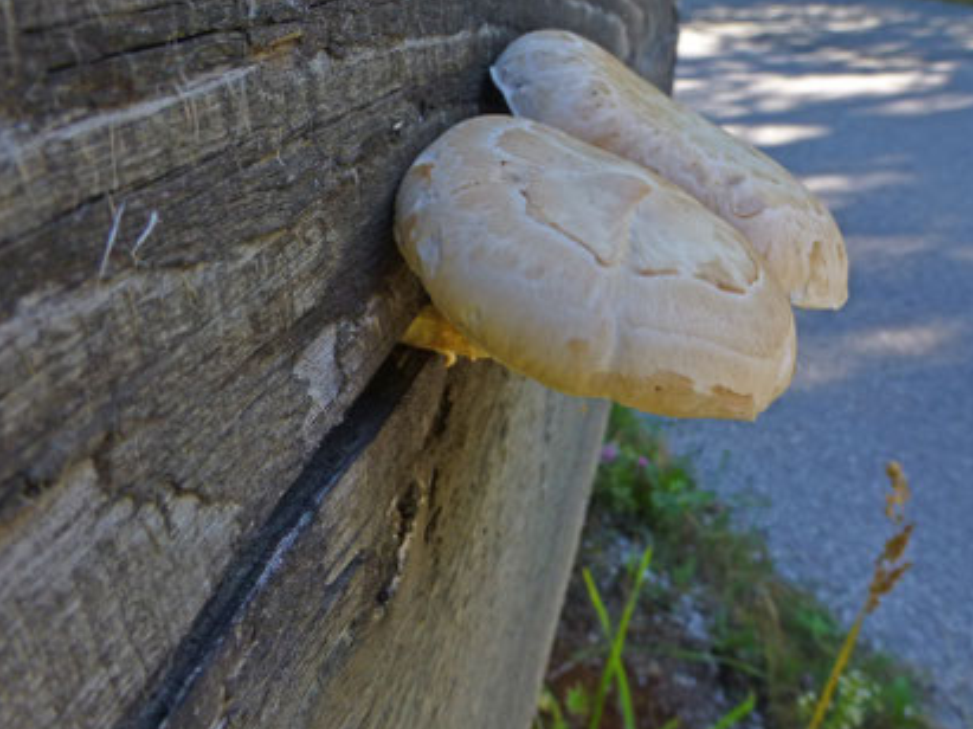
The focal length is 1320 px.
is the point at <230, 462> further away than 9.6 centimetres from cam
yep
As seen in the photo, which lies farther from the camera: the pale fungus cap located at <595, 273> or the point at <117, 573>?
The pale fungus cap located at <595, 273> sits farther back.
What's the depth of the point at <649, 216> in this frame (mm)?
The point at <649, 216> sits about 309 millimetres away.
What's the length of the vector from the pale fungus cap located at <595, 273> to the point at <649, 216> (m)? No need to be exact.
Just about 0.03 metres.
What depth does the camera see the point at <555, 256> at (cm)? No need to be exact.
Close to 29 centimetres.
